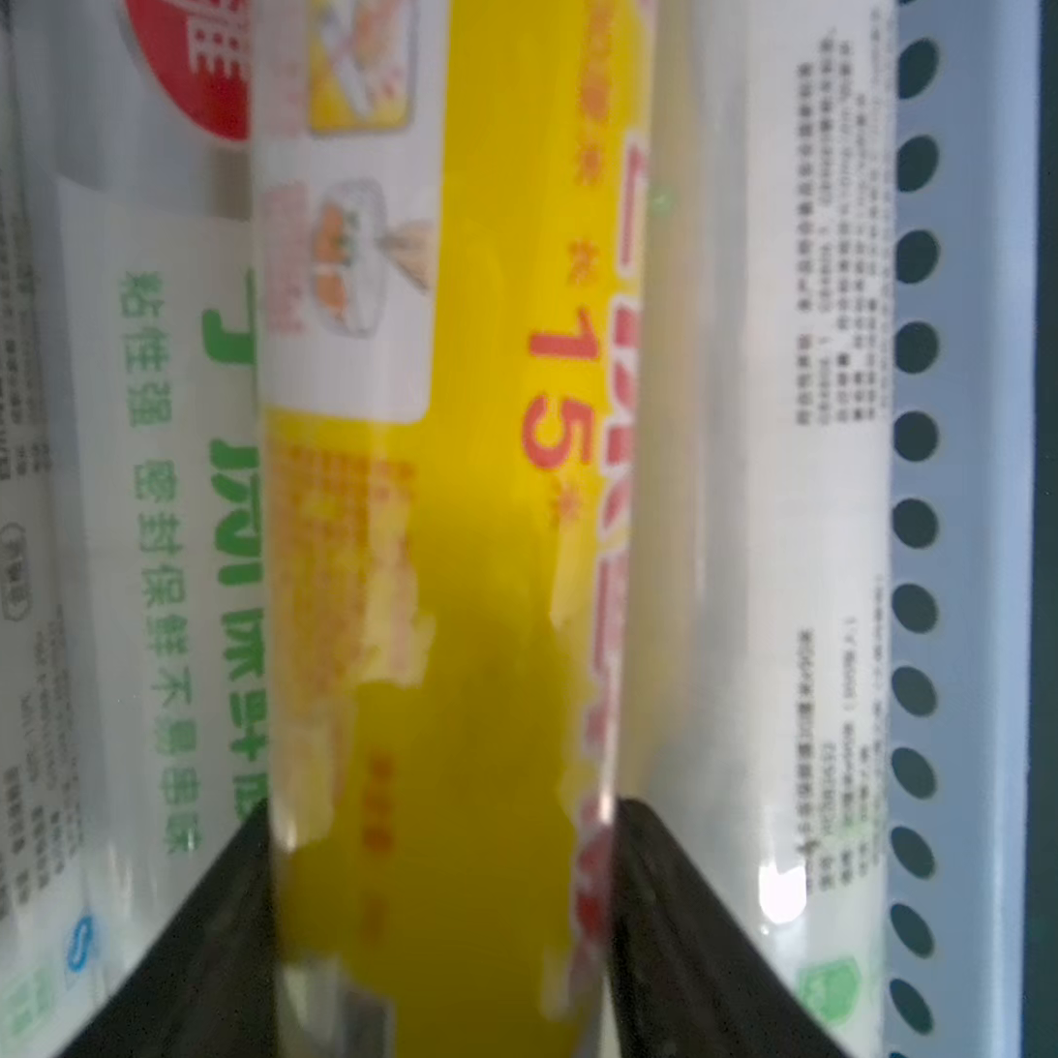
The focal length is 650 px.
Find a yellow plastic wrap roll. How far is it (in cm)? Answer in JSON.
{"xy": [450, 34], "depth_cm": 5.6}
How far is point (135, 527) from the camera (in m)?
0.093
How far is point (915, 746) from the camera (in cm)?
11.9
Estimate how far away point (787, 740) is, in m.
0.088
